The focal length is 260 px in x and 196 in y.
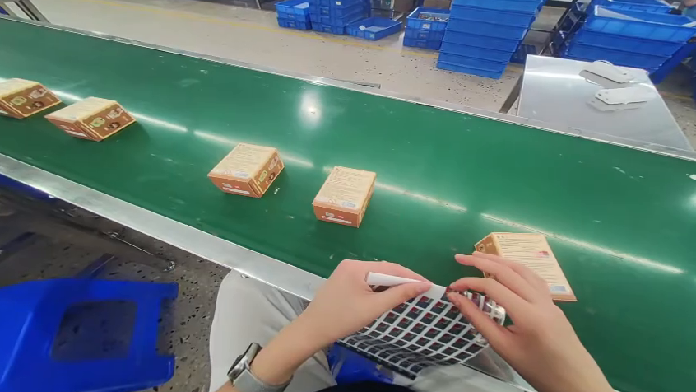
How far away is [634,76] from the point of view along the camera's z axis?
30.12 inches

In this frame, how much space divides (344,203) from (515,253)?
0.810 feet

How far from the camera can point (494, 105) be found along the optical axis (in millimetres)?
1737

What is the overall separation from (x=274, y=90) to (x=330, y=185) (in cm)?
52.4

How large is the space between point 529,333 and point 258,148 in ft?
1.560

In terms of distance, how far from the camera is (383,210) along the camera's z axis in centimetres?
47.5

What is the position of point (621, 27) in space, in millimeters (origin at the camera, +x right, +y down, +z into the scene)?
(1860, -1500, 1435)

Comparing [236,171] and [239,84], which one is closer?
[236,171]

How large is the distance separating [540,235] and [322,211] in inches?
12.37

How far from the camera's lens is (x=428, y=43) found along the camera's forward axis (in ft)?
7.917

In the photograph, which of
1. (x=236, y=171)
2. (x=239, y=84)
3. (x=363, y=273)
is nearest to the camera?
(x=363, y=273)

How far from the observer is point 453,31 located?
1739 mm

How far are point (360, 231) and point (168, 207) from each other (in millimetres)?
346

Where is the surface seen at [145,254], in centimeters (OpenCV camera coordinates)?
(-87.6, 32.1, 127.8)

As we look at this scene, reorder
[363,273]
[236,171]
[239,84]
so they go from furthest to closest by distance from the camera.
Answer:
[239,84]
[236,171]
[363,273]

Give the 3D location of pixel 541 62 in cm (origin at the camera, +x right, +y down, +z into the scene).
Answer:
(73.0, -66.3, 84.9)

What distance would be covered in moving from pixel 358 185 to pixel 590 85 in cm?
102.3

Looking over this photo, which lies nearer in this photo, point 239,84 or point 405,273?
point 405,273

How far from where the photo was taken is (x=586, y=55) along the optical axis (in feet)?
5.667

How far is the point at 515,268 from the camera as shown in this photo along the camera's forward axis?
10.32 inches

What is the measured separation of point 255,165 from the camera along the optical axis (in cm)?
45.0

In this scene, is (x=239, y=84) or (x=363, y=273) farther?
(x=239, y=84)

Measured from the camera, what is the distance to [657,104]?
2.248ft
